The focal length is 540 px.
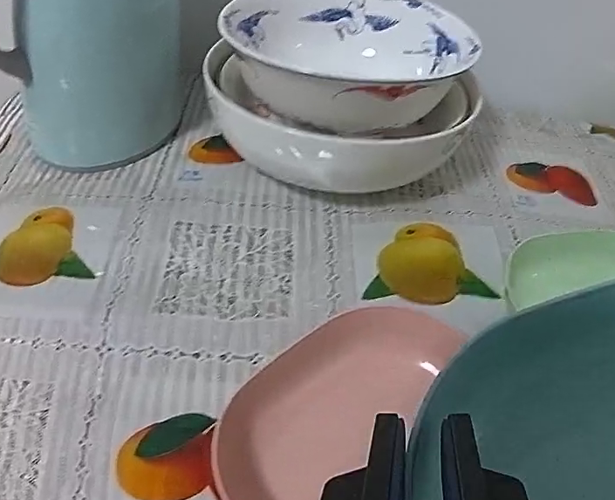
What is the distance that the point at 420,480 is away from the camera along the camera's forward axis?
110 mm

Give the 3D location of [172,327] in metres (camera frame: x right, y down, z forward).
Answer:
(-0.074, 0.040, 0.282)

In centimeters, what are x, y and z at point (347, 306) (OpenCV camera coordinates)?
(2.2, 3.1, 29.6)

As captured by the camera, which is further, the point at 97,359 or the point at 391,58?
the point at 391,58

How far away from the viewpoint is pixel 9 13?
1.371 ft

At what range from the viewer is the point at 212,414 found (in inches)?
9.85

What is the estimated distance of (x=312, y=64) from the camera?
42.1 cm

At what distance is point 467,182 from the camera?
0.40 m

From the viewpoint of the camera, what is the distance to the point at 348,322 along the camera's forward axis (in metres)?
0.26

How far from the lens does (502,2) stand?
1.423 ft

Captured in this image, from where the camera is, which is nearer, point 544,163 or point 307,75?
point 307,75

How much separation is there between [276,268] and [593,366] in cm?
20.9

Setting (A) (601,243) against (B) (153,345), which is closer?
(B) (153,345)

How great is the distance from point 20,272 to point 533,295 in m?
0.32

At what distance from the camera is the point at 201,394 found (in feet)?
0.84

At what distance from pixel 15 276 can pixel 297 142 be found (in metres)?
0.19

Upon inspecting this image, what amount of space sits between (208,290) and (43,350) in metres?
0.10

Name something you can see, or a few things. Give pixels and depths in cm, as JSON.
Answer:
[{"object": "desk", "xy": [19, 352], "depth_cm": 26.3}, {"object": "pink plate", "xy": [324, 404], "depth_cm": 25.0}]
